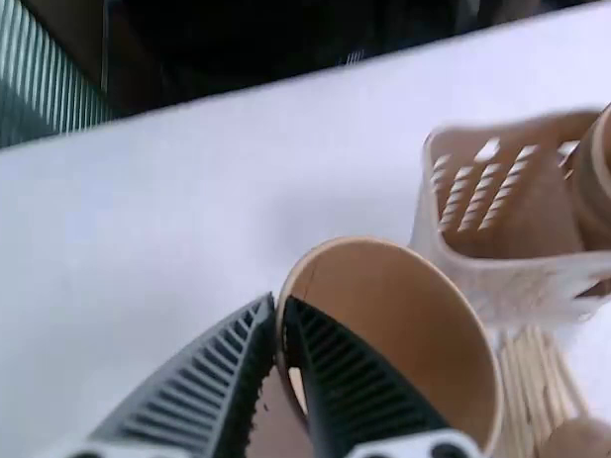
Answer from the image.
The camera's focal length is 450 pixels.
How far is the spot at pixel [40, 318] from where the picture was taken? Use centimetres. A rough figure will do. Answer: Its depth is about 42 centimetres.
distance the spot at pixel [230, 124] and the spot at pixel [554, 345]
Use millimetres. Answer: Best guess: 354 millimetres.
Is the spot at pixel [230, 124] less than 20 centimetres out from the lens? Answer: No
